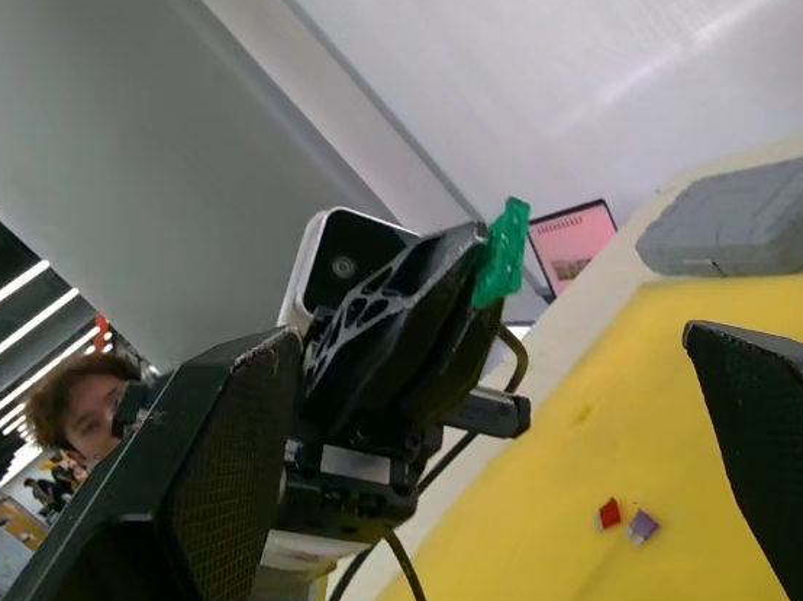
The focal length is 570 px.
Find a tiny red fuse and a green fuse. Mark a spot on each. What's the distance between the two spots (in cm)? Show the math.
Tiny red fuse: at (608, 516), depth ≈ 37.0 cm
Green fuse: at (497, 280), depth ≈ 11.5 cm
Gap in the image plane ≈ 17.6 cm
Depth gap = 37.0 − 11.5 = 25.5 cm
Total distance = √(gap in the image plane² + depth gap²) = √(17.6² + 25.5²) = 31.0 cm
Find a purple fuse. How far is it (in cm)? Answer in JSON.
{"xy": [642, 526], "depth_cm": 34.1}
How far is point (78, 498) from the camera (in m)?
0.057
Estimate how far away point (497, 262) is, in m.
0.115
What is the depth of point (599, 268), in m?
0.750
